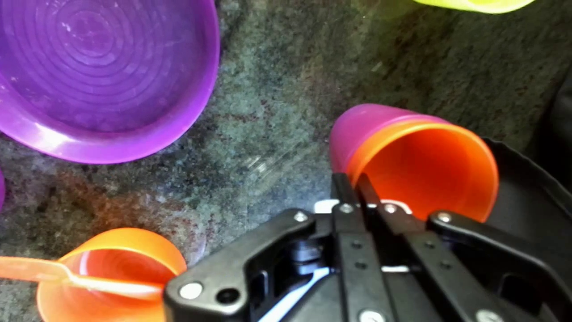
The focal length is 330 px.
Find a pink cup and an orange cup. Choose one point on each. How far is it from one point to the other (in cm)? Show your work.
Pink cup: pixel (366, 117), depth ~ 19.5 cm
Orange cup: pixel (426, 160), depth ~ 21.0 cm
Gap in the image plane ~ 4.9 cm
Depth gap = 21.0 - 19.5 = 1.5 cm
Distance = sqrt(gap in the image plane**2 + depth gap**2) = sqrt(4.9**2 + 1.5**2) = 5.1 cm
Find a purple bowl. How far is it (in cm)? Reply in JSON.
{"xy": [110, 61], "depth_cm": 24.3}
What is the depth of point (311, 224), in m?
0.119
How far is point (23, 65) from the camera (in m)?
0.239
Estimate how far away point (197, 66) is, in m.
0.250
